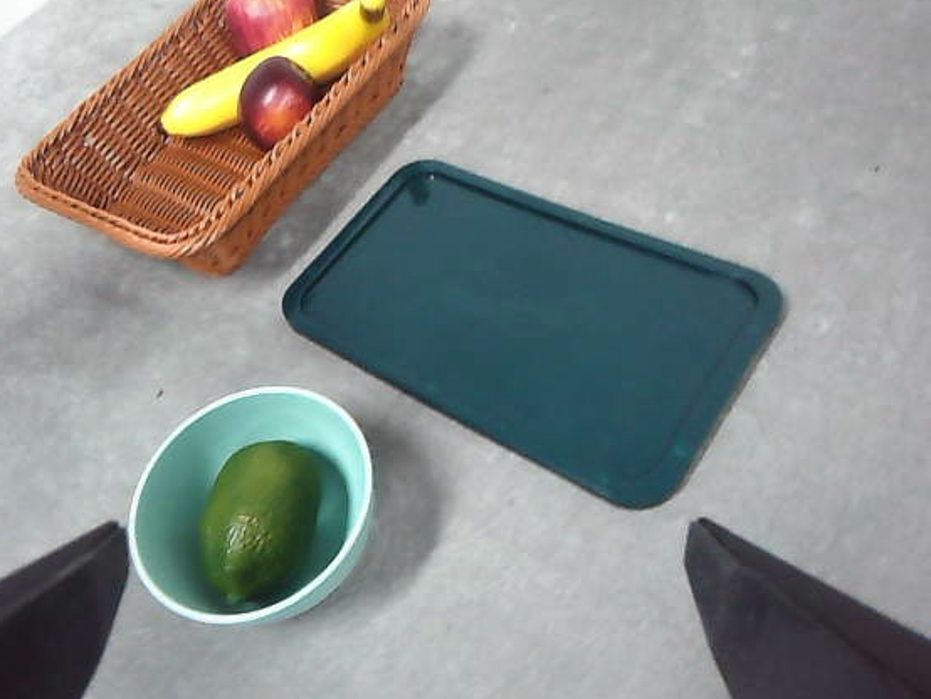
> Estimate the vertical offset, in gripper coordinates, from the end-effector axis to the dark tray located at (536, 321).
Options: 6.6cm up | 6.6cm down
6.6cm down
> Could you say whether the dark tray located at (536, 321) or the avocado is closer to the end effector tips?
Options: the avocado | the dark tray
the avocado
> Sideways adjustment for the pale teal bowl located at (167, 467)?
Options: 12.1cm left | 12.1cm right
12.1cm left
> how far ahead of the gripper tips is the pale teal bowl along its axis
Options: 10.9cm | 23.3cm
23.3cm
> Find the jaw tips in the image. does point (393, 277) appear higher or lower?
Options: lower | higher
higher
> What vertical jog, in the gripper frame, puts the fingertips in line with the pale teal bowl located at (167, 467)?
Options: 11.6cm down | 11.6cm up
11.6cm down
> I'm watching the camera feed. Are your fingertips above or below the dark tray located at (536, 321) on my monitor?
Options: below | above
below
